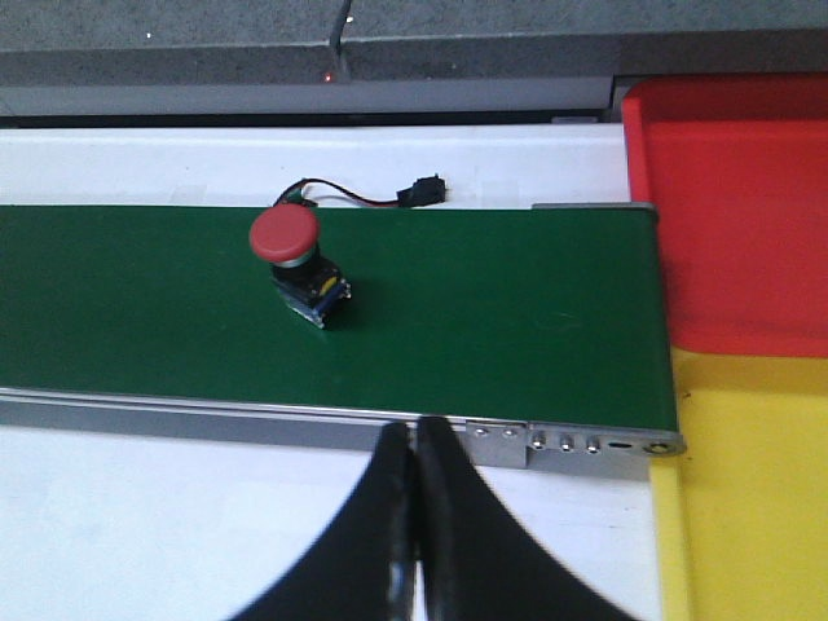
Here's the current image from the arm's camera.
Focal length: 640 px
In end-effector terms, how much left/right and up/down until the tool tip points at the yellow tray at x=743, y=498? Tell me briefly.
Approximately 18.5 cm right and 16.5 cm down.

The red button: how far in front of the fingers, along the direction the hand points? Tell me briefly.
The red button is 23.0 cm ahead.

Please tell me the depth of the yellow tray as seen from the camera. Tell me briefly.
About 36.5 cm.

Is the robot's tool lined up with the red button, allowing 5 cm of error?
nope

